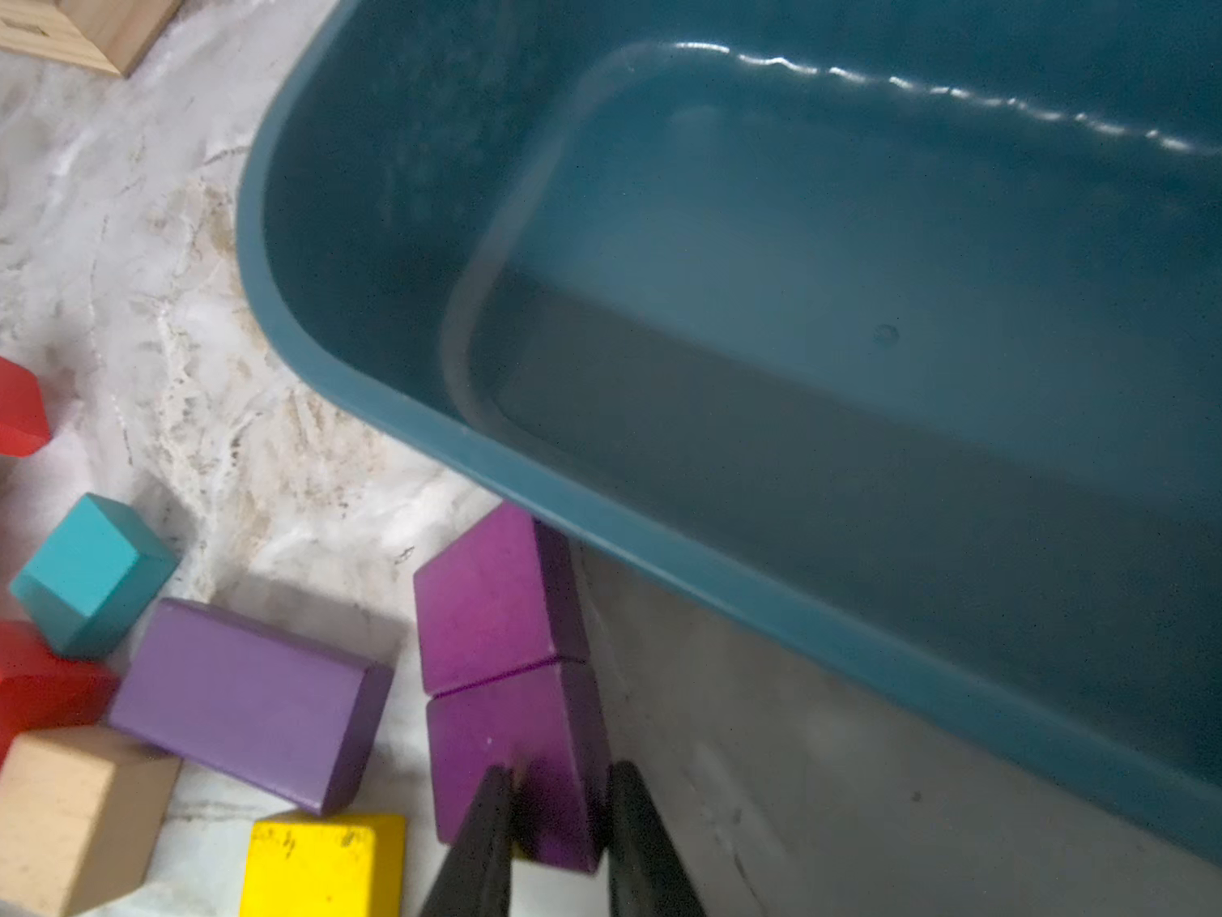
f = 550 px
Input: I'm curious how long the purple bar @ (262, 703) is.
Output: 0.062 meters
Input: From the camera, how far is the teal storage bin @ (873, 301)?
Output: 0.137 meters
